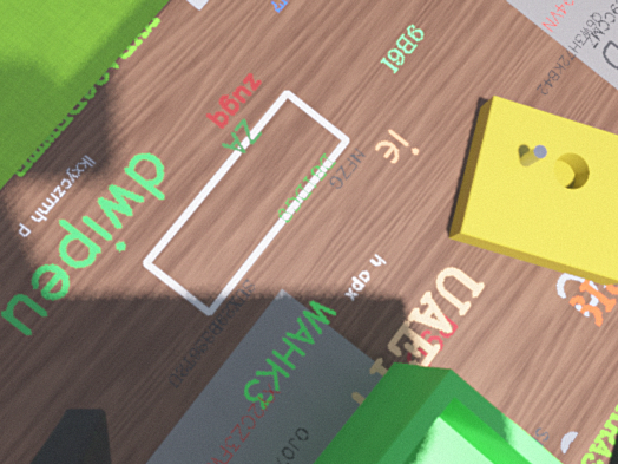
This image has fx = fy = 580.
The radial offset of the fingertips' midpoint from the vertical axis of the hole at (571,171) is 15.1cm.
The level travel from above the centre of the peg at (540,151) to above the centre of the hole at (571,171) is 2.1cm.
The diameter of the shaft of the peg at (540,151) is 0.6cm.
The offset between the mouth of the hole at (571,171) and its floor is 1.0cm.
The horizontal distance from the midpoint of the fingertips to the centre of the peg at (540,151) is 13.9cm.
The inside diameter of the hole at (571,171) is 1.6cm.
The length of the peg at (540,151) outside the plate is 1.2cm.
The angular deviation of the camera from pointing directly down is 14 degrees.
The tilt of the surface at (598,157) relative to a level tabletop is 0 degrees.
